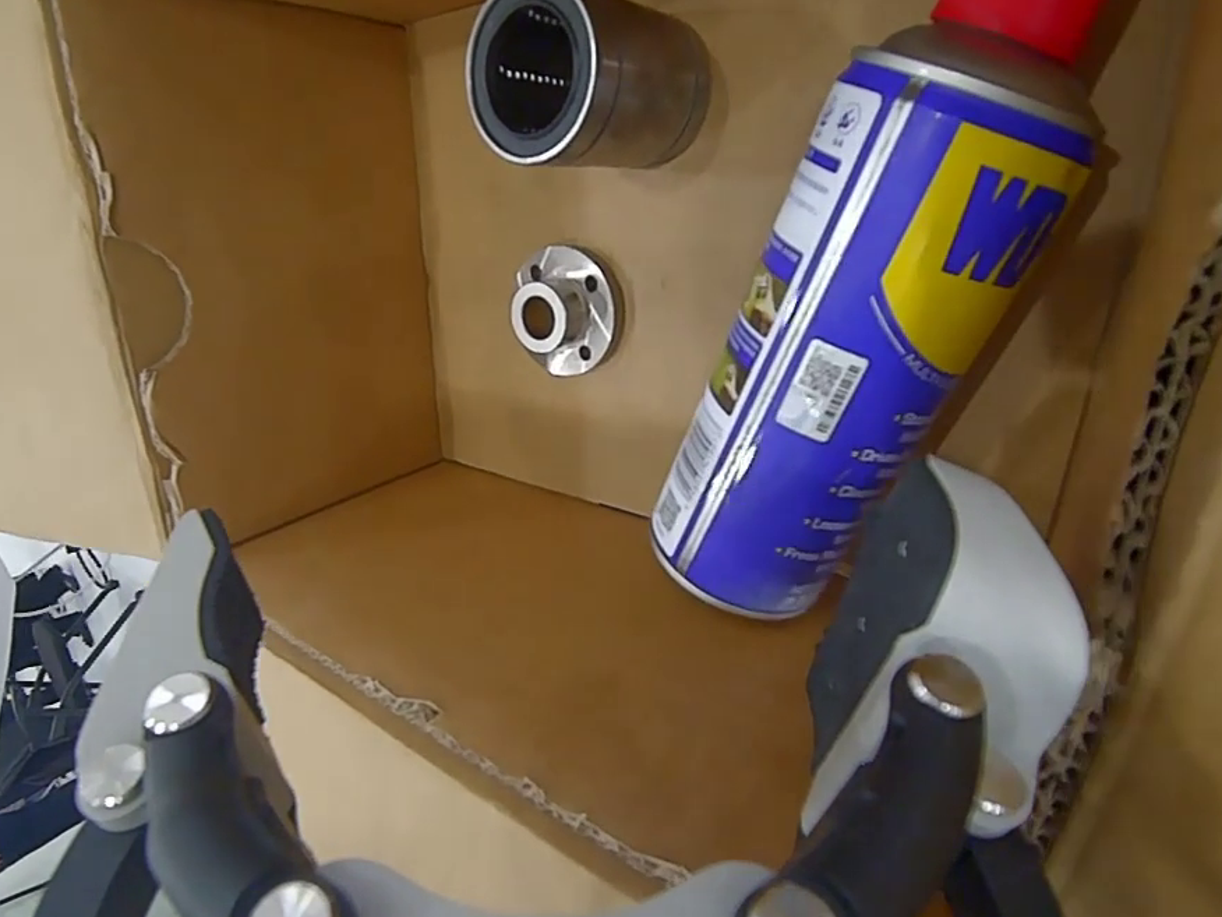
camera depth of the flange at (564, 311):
235 millimeters
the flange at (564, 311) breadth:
43 millimeters
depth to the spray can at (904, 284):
134 millimeters
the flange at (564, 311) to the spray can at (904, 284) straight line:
125 millimeters
